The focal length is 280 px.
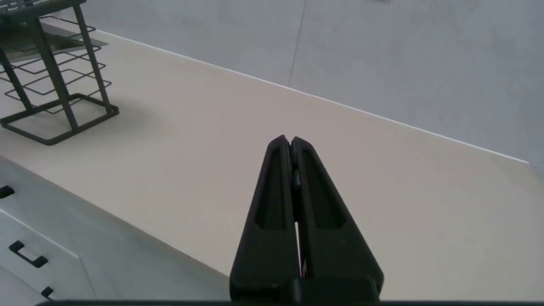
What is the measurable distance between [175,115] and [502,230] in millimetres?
618

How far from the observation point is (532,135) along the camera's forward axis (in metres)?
0.611

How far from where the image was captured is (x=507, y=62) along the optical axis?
22.00 inches

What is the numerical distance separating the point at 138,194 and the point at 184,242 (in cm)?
11.0

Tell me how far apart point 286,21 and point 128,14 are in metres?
0.583

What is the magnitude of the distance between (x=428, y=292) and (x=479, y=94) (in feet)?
1.629

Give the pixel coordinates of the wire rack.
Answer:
[55, 72]

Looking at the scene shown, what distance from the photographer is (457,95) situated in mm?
631

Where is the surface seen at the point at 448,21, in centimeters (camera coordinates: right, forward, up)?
(36.5, 55.5, 27.0)

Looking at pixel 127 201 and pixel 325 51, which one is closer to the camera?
pixel 127 201

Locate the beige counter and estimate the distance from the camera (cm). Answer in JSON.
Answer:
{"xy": [212, 153], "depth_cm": 49.1}

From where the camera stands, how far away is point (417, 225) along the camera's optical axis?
41.6cm

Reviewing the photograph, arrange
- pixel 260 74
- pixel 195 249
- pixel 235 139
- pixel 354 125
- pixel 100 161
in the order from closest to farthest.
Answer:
pixel 195 249, pixel 100 161, pixel 235 139, pixel 354 125, pixel 260 74

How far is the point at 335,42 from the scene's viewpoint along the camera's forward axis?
2.232ft

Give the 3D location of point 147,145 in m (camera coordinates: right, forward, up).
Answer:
(-0.216, 0.487, 0.014)

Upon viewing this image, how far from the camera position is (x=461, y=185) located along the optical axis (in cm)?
50.9

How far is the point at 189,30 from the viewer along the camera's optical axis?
0.856 meters

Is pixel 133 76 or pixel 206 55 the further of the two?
pixel 206 55

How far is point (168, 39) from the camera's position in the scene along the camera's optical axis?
91.2cm
